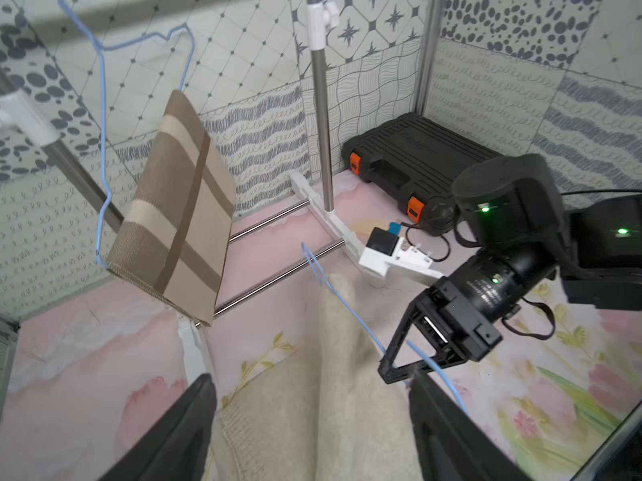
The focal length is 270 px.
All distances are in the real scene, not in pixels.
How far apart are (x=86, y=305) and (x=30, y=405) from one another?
18.6 cm

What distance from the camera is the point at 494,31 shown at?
0.61m

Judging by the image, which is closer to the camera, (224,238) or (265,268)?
(224,238)

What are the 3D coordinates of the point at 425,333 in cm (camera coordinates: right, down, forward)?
(10.5, 8.7, 27.7)

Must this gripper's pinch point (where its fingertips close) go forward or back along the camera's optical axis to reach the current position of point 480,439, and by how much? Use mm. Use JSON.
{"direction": "back", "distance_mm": 30}

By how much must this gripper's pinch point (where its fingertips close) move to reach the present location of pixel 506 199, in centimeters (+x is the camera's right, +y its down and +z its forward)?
(15.9, -8.1, 13.5)

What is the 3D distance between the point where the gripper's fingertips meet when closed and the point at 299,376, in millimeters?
378

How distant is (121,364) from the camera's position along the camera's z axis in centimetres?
49.8

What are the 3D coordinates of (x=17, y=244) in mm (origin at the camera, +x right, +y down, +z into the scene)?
(-608, 7, 519)

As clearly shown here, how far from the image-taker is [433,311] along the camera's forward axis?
0.27 metres

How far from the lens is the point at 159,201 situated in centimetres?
34.6

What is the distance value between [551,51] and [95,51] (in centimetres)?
83.5

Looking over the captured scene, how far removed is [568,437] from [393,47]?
0.81 m

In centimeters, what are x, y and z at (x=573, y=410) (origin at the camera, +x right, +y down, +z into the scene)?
(37.1, 23.4, 41.2)

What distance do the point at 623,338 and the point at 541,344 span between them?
0.440 feet

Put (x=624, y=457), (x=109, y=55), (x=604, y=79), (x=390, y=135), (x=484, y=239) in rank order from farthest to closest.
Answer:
(x=390, y=135) > (x=604, y=79) > (x=109, y=55) > (x=624, y=457) > (x=484, y=239)

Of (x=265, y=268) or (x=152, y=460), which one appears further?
(x=265, y=268)

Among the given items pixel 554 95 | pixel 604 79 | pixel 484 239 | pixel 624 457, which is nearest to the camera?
pixel 484 239

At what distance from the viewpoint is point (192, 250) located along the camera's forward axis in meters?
0.42

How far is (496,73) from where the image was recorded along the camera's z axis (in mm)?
645

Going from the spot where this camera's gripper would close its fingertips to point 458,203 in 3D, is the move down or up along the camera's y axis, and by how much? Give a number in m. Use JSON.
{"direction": "up", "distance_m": 0.081}

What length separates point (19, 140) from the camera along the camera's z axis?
43.1 cm

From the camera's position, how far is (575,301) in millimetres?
246

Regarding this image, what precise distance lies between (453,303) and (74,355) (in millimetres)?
677

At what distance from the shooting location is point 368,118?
0.80m

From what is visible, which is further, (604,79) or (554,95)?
(554,95)

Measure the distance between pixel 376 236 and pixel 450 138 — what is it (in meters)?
0.59
